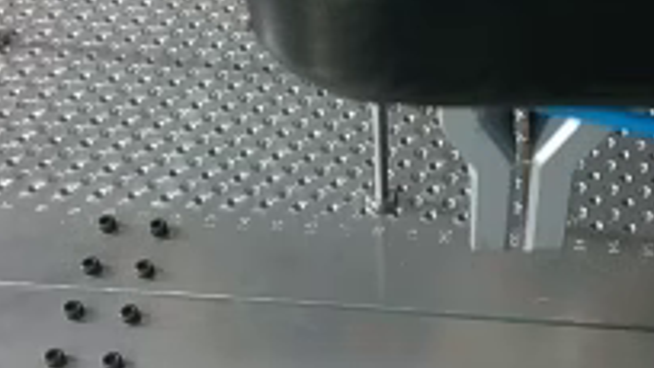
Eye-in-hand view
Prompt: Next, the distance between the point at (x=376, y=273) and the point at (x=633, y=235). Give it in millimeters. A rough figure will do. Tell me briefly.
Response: They're about 155 mm apart.

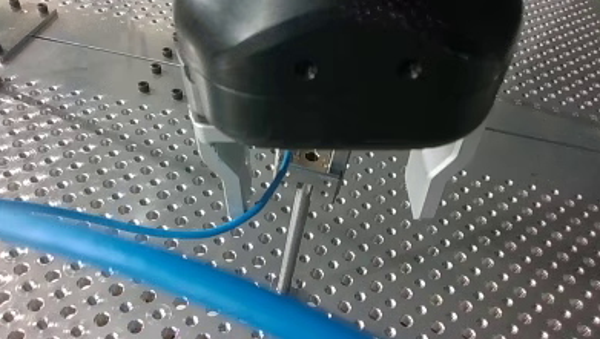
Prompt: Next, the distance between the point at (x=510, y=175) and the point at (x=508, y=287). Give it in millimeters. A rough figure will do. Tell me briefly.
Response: They're about 119 mm apart.

